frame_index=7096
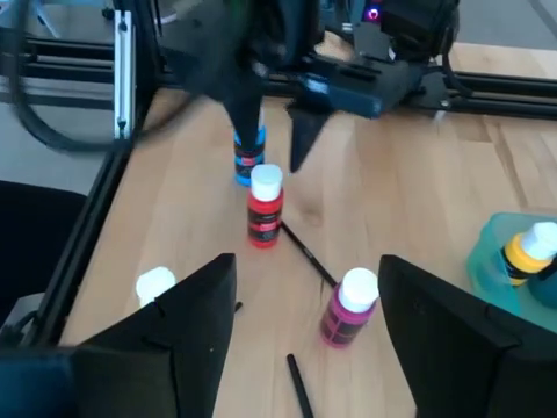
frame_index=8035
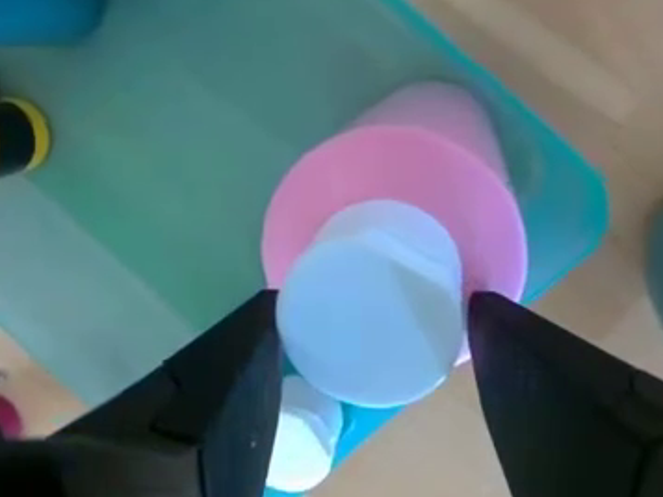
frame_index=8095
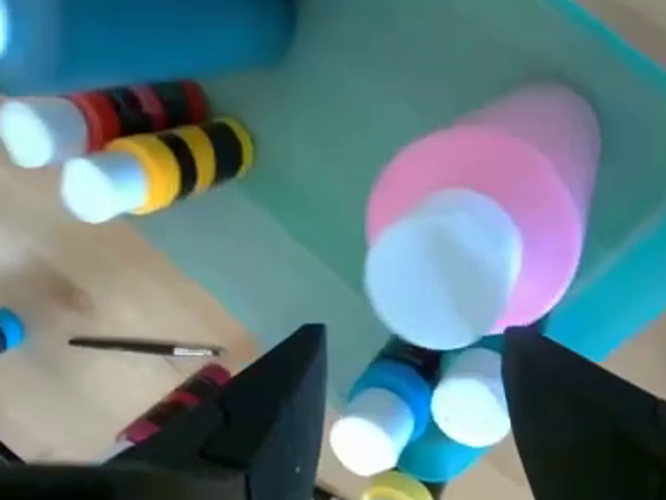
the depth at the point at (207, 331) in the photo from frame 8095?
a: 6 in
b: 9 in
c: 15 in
c

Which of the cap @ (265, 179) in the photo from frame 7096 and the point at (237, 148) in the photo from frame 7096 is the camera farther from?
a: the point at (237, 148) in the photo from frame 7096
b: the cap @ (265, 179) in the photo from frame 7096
a

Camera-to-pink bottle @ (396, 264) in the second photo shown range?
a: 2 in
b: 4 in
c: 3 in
b

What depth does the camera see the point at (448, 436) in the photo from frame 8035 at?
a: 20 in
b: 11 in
b

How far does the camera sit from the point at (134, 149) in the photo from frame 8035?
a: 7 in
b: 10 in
b

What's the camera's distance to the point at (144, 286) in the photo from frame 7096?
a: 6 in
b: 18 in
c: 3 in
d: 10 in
d

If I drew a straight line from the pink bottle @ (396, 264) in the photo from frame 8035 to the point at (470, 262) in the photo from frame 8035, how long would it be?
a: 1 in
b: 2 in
a

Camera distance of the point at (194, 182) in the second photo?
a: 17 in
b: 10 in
b

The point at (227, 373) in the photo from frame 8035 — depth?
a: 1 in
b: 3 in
b

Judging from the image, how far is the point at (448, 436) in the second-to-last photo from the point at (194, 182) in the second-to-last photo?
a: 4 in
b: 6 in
b

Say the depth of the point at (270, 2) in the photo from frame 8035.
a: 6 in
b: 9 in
b

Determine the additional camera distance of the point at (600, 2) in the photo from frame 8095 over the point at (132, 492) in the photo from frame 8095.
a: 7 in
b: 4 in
a

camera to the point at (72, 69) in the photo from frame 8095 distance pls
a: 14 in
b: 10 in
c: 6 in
c

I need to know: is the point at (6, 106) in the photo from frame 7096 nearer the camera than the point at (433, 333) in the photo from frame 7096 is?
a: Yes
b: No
b

